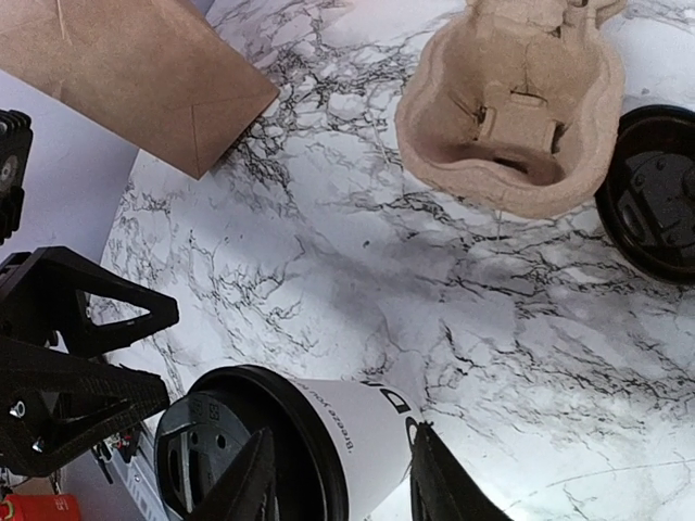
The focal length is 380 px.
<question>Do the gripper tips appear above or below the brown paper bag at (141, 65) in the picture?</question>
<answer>below</answer>
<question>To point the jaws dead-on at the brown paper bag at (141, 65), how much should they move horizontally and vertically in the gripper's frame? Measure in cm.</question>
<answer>15.4 centimeters to the left, 11.8 centimeters up</answer>
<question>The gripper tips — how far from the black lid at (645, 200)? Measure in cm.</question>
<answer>17.8 centimeters</answer>
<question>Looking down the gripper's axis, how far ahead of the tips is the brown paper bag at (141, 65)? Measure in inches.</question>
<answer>8.7 inches</answer>
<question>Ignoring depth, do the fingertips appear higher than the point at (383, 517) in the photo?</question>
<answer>yes</answer>
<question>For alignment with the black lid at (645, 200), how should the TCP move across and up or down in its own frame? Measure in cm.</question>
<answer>15.2 centimeters to the right, 5.1 centimeters up</answer>
